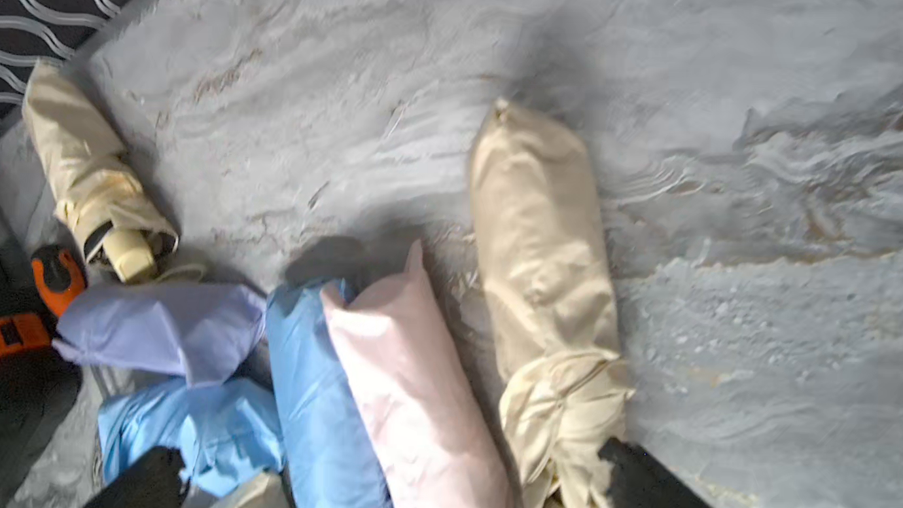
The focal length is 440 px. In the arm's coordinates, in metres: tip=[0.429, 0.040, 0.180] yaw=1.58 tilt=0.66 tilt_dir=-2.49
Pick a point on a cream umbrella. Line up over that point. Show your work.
Cream umbrella: pixel (532, 185)
Going straight down, the gripper lands at: (507, 354)
Offset right in the picture: about 0.013 m
Offset up in the picture: about 0.071 m
Picture right, in the arm's axes = (cos(yaw), sin(yaw)) = (cos(1.58), sin(1.58)) = (-0.009, 1.000)
Picture up, in the arm's axes = (-sin(yaw), cos(yaw)) = (-1.000, -0.009)
Move = offset right * picture right + offset up * picture up = 0.013 * (-0.009, 1.000) + 0.071 * (-1.000, -0.009) = (-0.071, 0.012) m
Target = tip + move = (0.429, 0.040) + (-0.071, 0.012) = (0.358, 0.052) m
Length of the move = sqrt((-0.071)^2 + 0.012^2) = 0.072 m
Lined up to begin with (within 0.02 m)? 0.072 >= 0.02, so no
